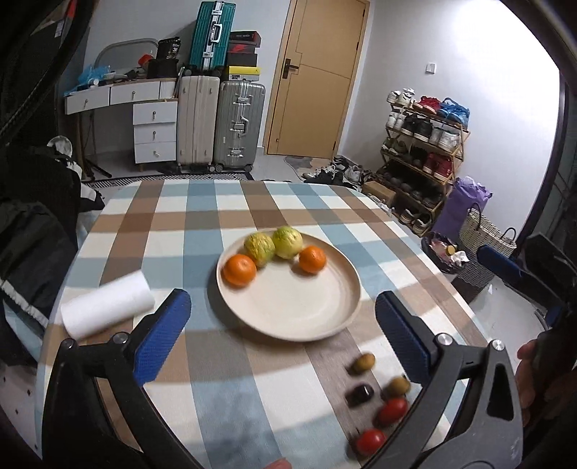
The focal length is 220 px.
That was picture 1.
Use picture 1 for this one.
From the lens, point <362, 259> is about 44.1 centimeters away.
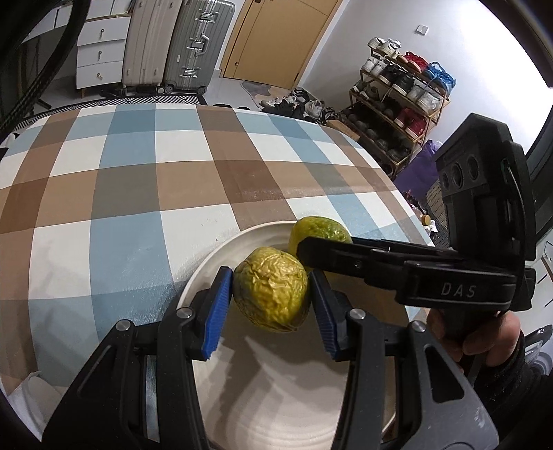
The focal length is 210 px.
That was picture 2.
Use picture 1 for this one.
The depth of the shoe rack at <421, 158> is 162.6 centimeters.
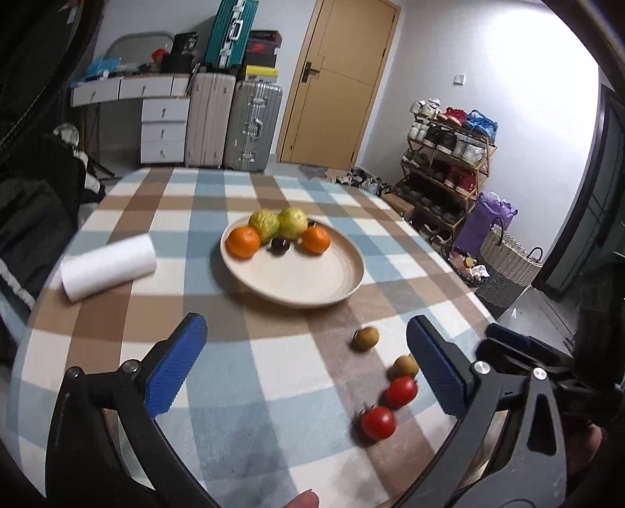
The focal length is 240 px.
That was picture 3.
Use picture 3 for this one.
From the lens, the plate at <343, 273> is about 39.3 centimeters away.
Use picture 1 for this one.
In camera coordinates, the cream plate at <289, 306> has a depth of 31.2 centimeters.
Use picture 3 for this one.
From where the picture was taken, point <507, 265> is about 95.1 centimeters away.
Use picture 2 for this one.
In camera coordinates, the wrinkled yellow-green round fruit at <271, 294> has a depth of 10.0 centimeters.
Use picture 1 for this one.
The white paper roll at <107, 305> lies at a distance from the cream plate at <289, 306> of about 25.5 centimeters.
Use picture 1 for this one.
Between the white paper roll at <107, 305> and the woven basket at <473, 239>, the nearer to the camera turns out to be the white paper roll.
